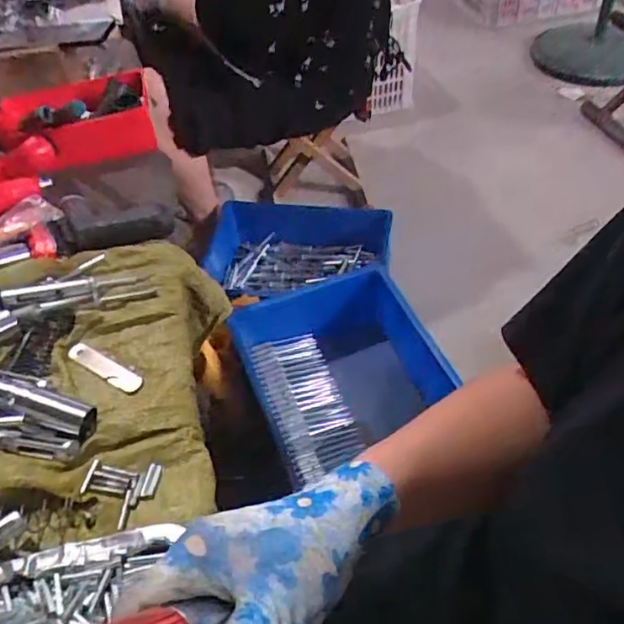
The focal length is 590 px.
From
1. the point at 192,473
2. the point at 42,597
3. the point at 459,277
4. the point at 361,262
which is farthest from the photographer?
the point at 459,277

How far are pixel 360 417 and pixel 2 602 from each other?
0.689m

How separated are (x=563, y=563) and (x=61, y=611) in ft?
1.243

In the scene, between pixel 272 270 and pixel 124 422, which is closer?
pixel 124 422

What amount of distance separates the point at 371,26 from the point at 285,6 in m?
0.464

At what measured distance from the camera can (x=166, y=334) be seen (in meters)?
0.557

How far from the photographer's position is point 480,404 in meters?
0.410

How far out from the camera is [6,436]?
1.590 feet

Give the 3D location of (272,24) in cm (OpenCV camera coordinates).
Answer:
(-7.2, -51.7, 105.6)

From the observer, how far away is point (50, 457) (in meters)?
0.473

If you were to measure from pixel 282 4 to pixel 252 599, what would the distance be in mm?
1059

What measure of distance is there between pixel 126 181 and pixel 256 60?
518 millimetres

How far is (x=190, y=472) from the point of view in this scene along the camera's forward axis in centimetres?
46.7

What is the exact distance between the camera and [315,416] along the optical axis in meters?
1.004

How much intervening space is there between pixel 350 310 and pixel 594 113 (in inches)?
58.88

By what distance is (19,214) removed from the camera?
2.115ft

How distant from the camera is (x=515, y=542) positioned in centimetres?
48.5

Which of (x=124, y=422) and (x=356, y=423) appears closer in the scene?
(x=124, y=422)

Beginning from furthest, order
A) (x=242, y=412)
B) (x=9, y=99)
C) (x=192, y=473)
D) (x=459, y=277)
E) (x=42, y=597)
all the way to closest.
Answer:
(x=459, y=277) > (x=242, y=412) > (x=9, y=99) > (x=192, y=473) > (x=42, y=597)

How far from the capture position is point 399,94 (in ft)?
7.159

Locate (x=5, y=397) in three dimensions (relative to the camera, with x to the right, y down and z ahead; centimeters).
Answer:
(-25.5, 7.1, 48.8)

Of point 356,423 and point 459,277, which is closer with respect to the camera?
point 356,423

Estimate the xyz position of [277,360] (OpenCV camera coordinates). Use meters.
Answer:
(-0.062, 0.087, 1.049)
